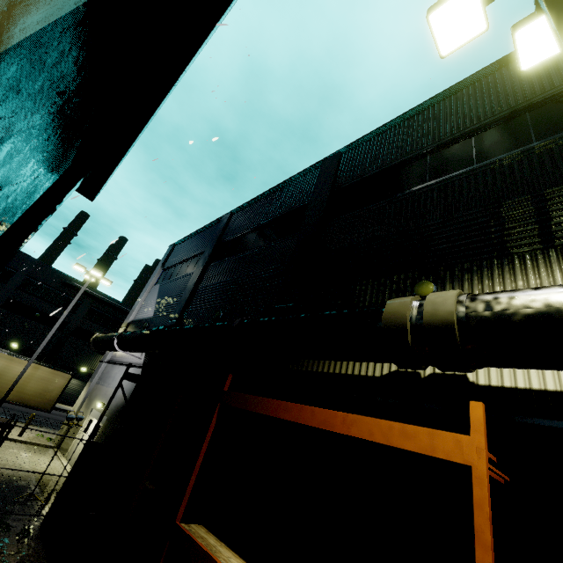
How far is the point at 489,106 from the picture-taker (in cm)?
788

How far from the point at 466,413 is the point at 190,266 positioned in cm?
1665

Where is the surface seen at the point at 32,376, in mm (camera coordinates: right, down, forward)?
(-17201, 6546, 19484)

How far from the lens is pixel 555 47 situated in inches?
162

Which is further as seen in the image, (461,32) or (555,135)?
(555,135)

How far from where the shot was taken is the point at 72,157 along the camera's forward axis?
31.2 feet

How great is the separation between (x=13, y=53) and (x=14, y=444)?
19.1m

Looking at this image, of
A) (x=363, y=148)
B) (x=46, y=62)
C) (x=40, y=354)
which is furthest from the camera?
(x=40, y=354)

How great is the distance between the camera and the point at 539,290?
347cm

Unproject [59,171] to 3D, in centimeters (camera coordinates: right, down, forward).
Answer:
(-726, -361, 920)

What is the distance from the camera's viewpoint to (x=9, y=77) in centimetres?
340

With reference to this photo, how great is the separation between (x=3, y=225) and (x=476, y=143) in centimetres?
1334

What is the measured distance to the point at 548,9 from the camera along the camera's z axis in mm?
2861

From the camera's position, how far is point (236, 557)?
4.27 metres

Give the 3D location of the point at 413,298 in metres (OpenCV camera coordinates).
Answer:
(2.16, 0.28, 4.59)

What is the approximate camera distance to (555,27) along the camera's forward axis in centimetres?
266

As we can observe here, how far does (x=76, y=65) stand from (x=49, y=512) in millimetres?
11368

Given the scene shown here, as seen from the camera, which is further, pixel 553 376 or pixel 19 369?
pixel 19 369

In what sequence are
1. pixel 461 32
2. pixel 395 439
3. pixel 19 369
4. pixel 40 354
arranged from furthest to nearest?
pixel 40 354 > pixel 19 369 > pixel 461 32 > pixel 395 439

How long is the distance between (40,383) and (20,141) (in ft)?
70.4

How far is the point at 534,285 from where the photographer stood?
4.86 metres

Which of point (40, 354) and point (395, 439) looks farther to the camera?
point (40, 354)

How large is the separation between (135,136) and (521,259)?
9855 millimetres
